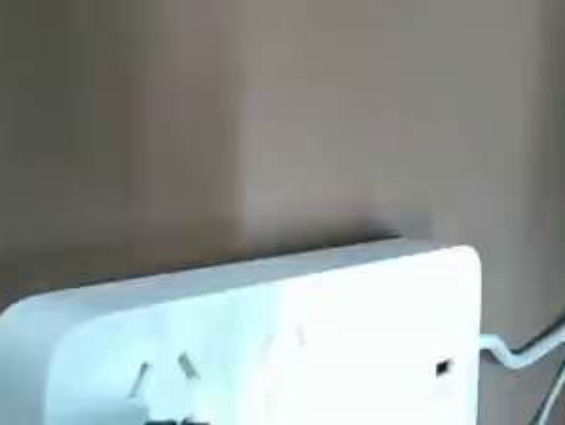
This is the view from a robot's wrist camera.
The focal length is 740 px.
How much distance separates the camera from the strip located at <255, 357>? approx. 7.2 inches
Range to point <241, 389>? approx. 7.1 inches
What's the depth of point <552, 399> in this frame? approx. 16.8 inches
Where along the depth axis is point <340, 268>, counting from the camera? approx. 8.4 inches
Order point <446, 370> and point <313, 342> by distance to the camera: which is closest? point <313, 342>
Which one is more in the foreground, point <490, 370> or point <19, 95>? point <19, 95>
